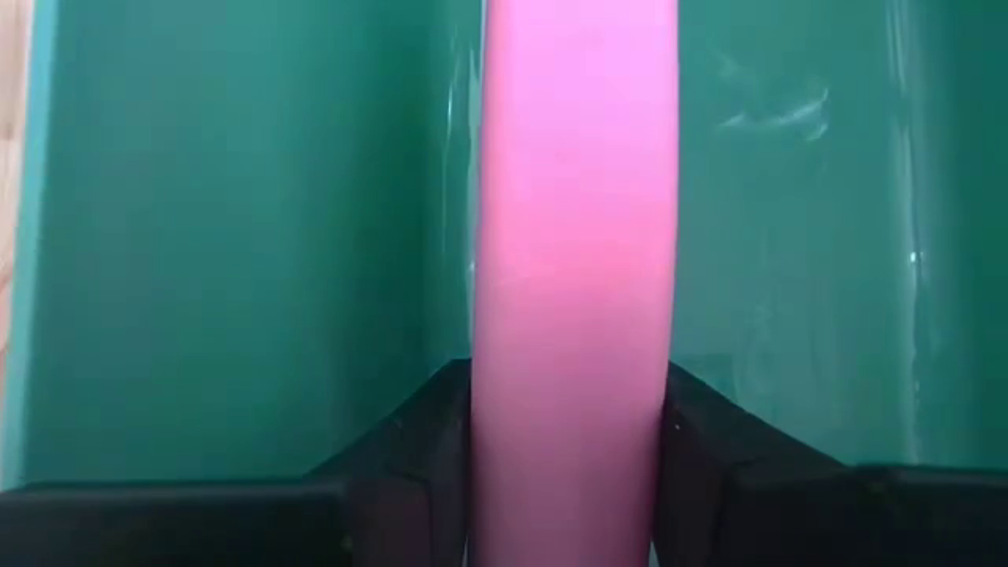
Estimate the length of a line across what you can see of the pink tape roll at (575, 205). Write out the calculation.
Actual size ~ 3.0 cm
Opposite edges: (476, 279), (673, 287)
Size in pixels = sqrt((673 - 476)**2 + (287 - 279)**2) = 197 px
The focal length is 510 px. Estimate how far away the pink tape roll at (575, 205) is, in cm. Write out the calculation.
Distance = focal length * actual size / size in pixels = 510 * 3.0 / 197 = 7.8 cm
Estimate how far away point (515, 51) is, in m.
0.074
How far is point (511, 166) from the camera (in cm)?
7.4
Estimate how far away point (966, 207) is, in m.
0.141
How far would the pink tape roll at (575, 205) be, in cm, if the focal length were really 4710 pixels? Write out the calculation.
Distance = focal length * actual size / size in pixels = 4710 * 3.0 / 197 = 71.7 cm
